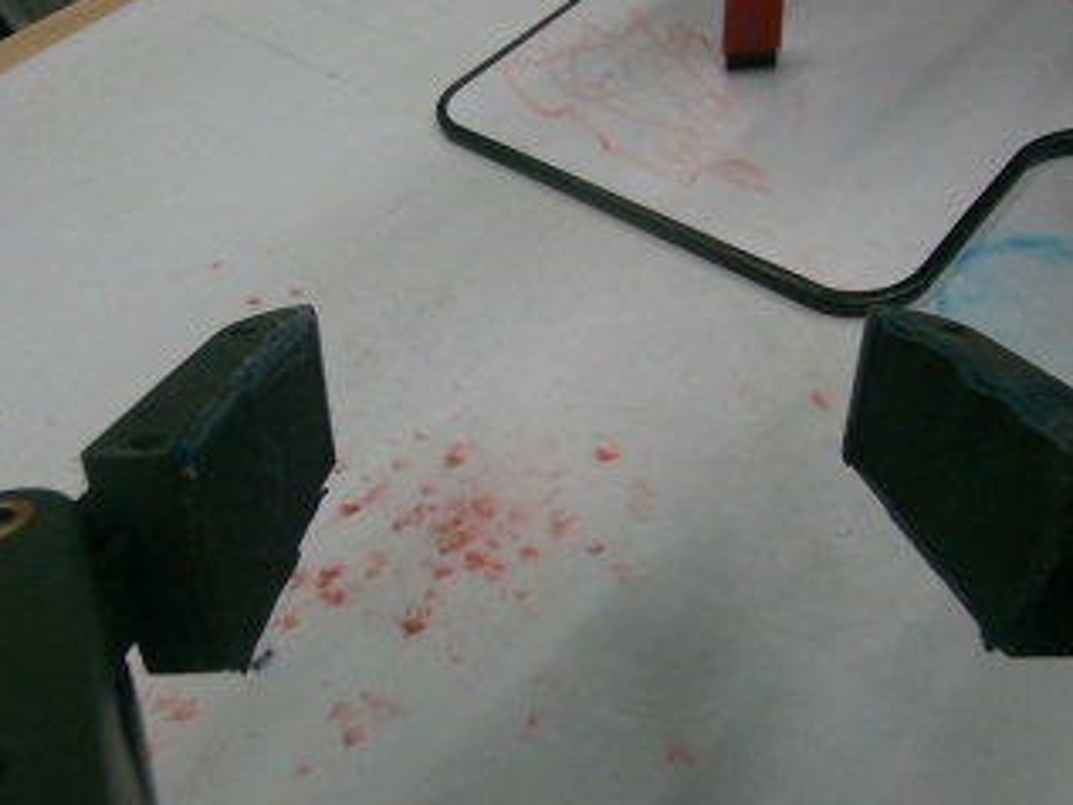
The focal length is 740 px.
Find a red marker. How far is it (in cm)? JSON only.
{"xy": [749, 52], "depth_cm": 21.6}
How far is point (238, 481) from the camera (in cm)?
8.0
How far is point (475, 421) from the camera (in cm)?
16.4
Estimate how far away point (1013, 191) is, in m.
0.176
